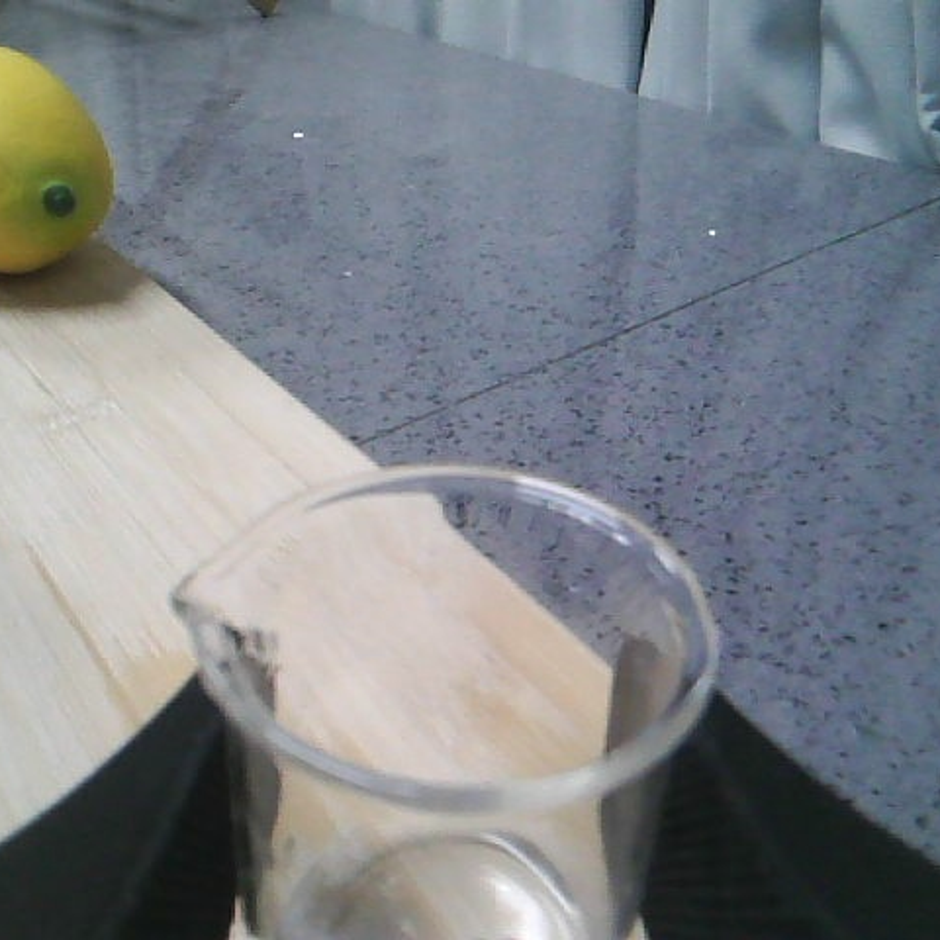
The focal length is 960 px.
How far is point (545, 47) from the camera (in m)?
0.602
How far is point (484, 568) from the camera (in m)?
0.114
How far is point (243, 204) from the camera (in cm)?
40.6
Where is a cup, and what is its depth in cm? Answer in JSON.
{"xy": [459, 660], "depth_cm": 12.1}
